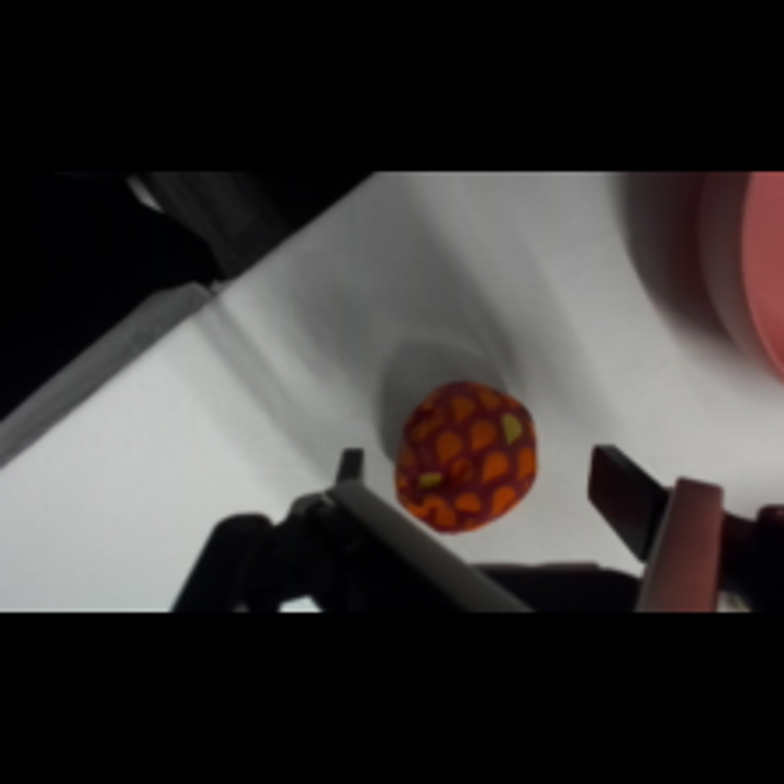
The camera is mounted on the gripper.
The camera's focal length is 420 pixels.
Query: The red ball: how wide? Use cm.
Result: 5.6 centimeters
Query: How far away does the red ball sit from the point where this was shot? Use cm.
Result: 17.4 centimeters
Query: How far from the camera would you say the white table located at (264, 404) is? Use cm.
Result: 22.3 centimeters
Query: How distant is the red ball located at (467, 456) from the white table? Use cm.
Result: 11.2 centimeters
